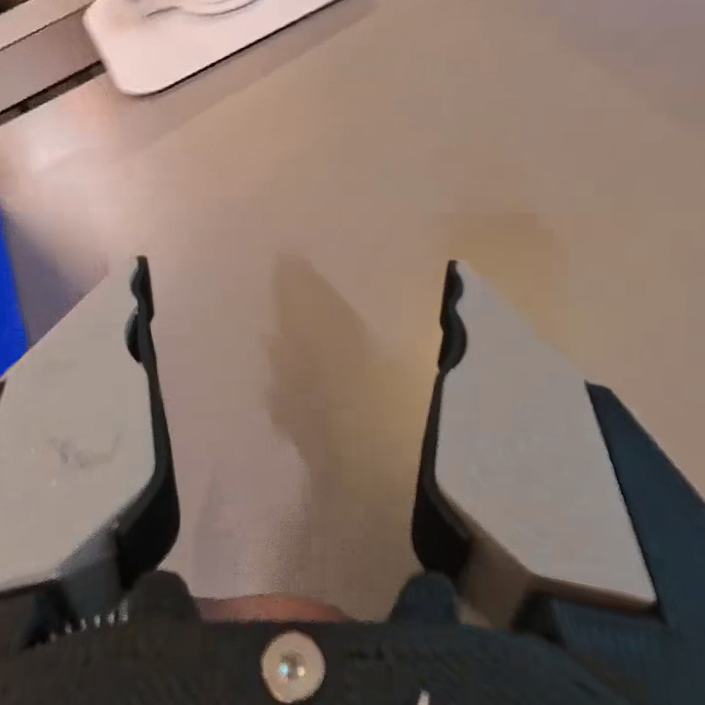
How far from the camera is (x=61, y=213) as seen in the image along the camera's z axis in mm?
298

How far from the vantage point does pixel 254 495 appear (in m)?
0.213

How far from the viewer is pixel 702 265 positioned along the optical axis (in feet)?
0.756

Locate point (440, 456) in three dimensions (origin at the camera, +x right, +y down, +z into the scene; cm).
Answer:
(1.2, 1.4, 8.0)

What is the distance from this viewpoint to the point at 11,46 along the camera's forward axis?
397 mm

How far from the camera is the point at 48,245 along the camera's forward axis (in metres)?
0.289

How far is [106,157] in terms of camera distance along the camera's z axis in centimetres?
31.6

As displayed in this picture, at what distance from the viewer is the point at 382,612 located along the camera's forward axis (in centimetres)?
19.1

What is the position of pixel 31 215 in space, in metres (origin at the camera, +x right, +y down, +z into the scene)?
(-0.204, -0.087, 0.301)

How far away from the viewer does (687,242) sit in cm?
23.6

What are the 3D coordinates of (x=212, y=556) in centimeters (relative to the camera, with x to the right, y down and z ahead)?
(-5.6, 7.7, 20.5)

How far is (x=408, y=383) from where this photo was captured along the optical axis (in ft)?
0.737
